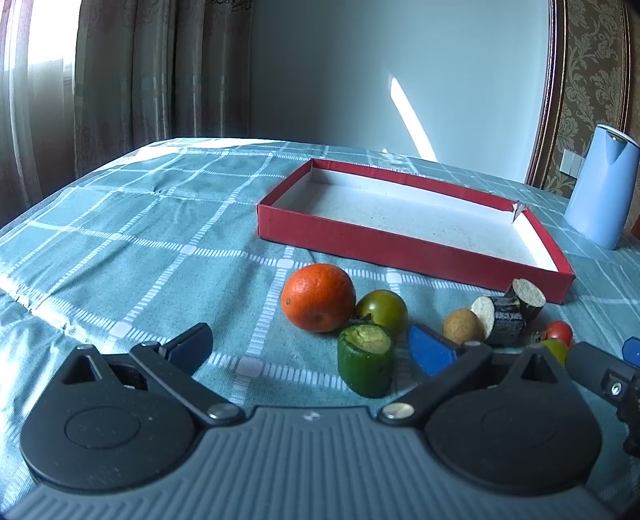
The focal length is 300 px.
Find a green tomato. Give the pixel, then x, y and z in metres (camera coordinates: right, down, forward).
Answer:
(382, 311), at (0.041, 0.034, 0.167)

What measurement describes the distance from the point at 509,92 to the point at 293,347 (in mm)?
1165

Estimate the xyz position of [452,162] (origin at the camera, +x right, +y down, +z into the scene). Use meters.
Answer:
(0.552, -0.354, 1.033)

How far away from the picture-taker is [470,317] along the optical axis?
6.56 inches

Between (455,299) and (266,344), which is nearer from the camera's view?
(266,344)

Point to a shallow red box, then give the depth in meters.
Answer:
[384, 244], 0.236 meters

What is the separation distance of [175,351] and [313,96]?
1.232 m

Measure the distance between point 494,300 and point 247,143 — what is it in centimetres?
57.7

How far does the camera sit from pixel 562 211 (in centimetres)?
49.5

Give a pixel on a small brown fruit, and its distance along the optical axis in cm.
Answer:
(463, 326), 16.4 cm

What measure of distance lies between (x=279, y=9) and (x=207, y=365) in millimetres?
1372

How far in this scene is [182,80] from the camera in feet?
2.724

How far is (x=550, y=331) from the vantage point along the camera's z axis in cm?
16.9

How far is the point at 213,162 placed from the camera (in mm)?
464

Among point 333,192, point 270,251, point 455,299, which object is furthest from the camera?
point 333,192

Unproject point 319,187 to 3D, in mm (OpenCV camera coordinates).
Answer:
(11, -90, 398)

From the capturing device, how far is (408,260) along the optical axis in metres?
0.239

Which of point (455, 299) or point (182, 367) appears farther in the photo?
point (455, 299)

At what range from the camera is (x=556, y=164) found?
770 millimetres

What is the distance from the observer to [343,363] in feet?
0.478
